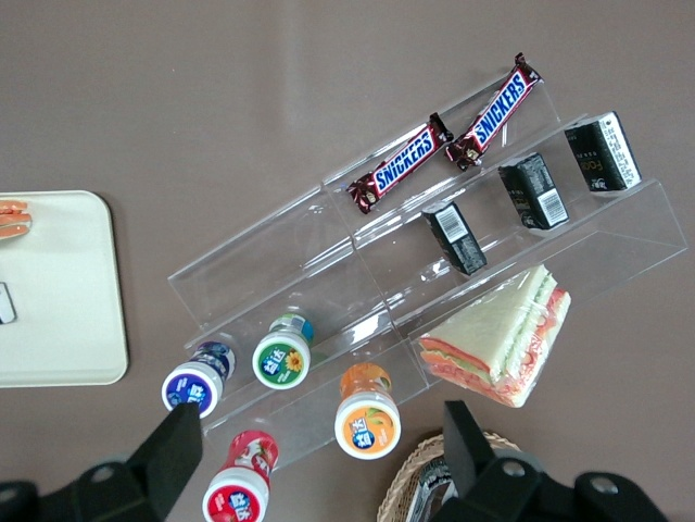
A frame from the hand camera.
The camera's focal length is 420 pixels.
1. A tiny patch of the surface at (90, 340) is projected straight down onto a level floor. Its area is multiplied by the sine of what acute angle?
89°.
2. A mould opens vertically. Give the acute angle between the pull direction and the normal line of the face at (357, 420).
9°.
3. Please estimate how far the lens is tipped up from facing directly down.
9°.
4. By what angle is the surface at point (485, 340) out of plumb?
7°.
